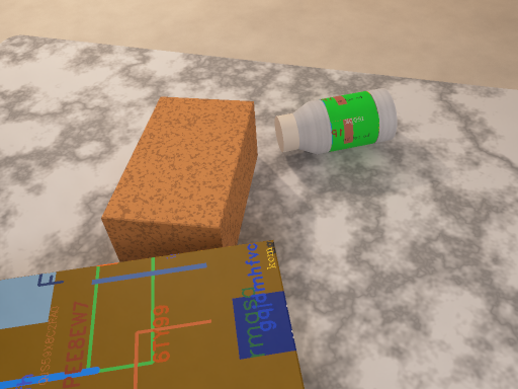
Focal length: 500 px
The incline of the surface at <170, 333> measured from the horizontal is 0°.
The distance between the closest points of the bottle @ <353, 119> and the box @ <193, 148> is 18 mm.
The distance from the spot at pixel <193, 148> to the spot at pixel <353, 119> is 132 mm.
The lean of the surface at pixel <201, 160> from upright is 90°.
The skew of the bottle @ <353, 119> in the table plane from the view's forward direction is 80°.
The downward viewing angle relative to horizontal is 46°.
